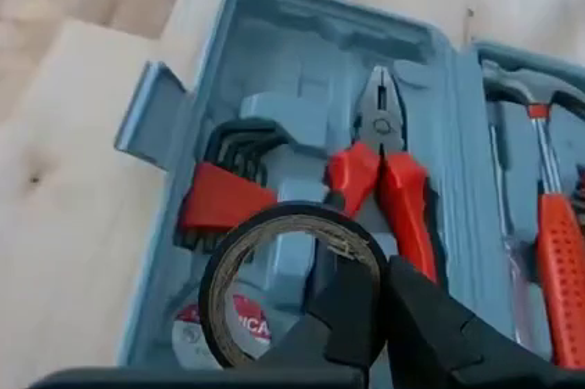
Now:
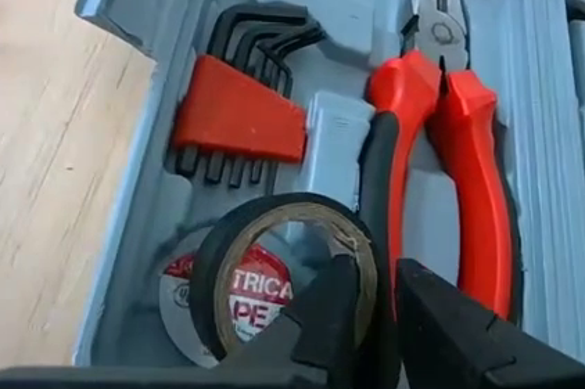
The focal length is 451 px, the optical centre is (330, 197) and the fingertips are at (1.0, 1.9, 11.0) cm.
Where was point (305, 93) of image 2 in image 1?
[277, 182]
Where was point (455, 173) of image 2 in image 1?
[396, 233]
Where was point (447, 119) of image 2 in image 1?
[387, 192]
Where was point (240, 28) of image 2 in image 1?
[227, 139]
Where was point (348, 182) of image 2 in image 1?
[307, 247]
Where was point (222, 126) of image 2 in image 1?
[215, 211]
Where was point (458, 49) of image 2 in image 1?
[395, 136]
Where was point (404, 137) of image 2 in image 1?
[349, 208]
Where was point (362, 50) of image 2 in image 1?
[319, 146]
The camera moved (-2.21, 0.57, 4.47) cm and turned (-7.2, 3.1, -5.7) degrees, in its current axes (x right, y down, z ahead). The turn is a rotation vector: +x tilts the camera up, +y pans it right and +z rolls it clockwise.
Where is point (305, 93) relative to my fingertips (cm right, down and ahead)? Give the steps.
In image 1: (277, 182)
Lens distortion: small
With the camera's turn undone = (277, 182) rotated by (7.2, -3.1, 5.7) degrees = (256, 118)
Parallax in x = 256 - 305 = -49 px
Pixels from centre = 256 - 330 = -74 px
Depth = (focal length * move right - pixels from centre * move ahead) / parallax = (451 * (-2.21) - (-74) * 4.47) / (-49) = (-996.71 - (-330.78)) / (-49) = -665.93 / (-49) = 13.6 cm
Right of the camera = (x - centre x) * depth / focal length = (305 - 330) * 13.6 / 451 = -0.8 cm
Down from the camera = (y - centre y) * depth / focal length = (93 - 197) * 13.6 / 451 = -3.1 cm
From the fingertips = (right, down, depth) - fingertips = (-0.8, -3.1, 13.6) - (1.0, 1.9, 11.0) = (-1.8, -5.0, 2.6) cm
Would the fingertips close on that exact spot? no
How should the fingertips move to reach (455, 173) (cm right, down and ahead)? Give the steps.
In image 1: (396, 233)
Lens distortion: small
With the camera's turn undone = (396, 233) rotated by (7.2, -3.1, 5.7) degrees = (370, 181)
Parallax in x = 370 - 455 = -85 px
Pixels from centre = 370 - 330 = 40 px
Depth = (focal length * move right - pixels from centre * move ahead) / parallax = (451 * (-2.21) - 40 * 4.47) / (-85) = (-996.71 - 178.8) / (-85) = -1175.51 / (-85) = 13.8 cm
Right of the camera = (x - centre x) * depth / focal length = (455 - 330) * 13.8 / 451 = 3.8 cm
Down from the camera = (y - centre y) * depth / focal length = (173 - 197) * 13.8 / 451 = -0.7 cm
From the fingertips = (right, down, depth) - fingertips = (3.8, -0.7, 13.8) - (1.0, 1.9, 11.0) = (2.8, -2.6, 2.8) cm
Would the fingertips close on that exact spot? no
